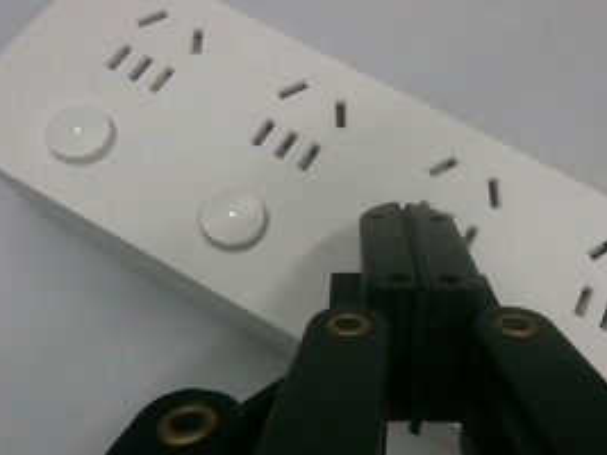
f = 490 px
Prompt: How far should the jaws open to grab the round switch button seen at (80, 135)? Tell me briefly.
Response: I'd say 1.5 centimeters.

